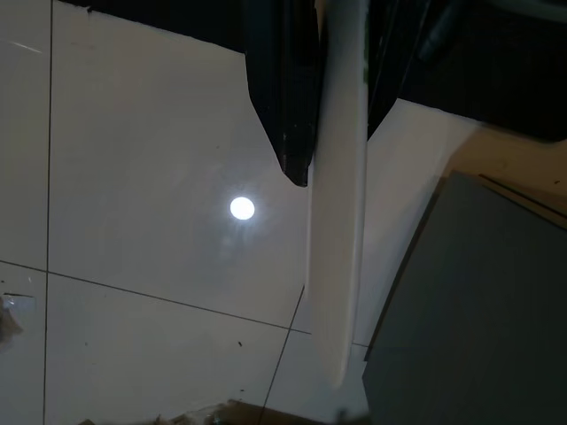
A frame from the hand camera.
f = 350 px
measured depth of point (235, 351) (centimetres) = 67.3
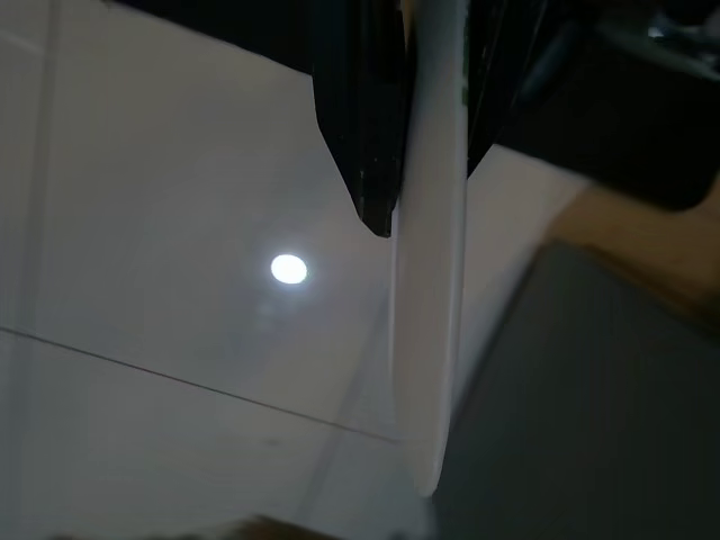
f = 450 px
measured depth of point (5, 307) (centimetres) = 59.2
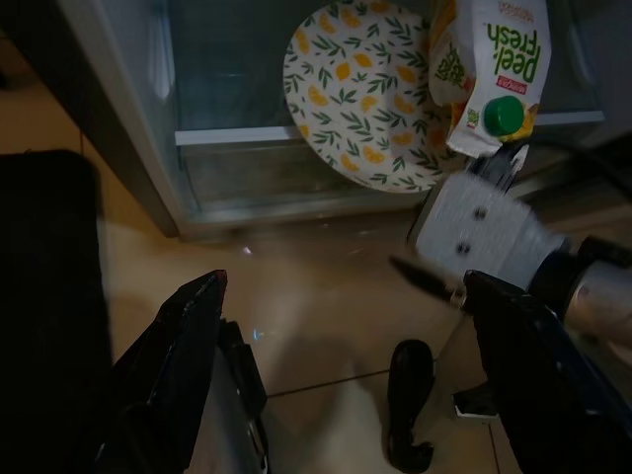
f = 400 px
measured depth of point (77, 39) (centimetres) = 12.0
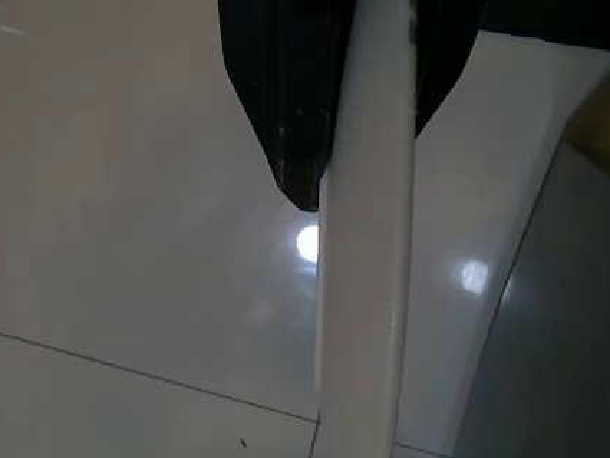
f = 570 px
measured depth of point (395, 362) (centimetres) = 7.4
